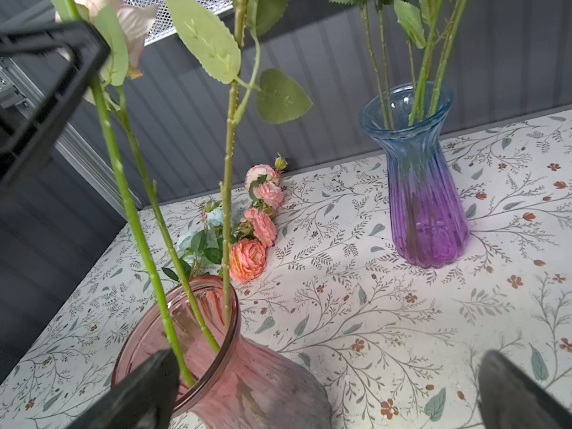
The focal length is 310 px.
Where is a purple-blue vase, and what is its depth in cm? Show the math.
Position in the image: (427, 219)
Opposite edges: (403, 85), (424, 267)
Size in the image = sqrt((424 - 403)**2 + (267 - 85)**2) = 183 px
Real size ~ 22.3 cm
Distance from the camera = focal length * real size / size in the image = 310 * 22.3 / 183 = 37.8 cm
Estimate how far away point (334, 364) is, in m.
0.388
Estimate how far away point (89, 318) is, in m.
0.628
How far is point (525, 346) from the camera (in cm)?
32.9
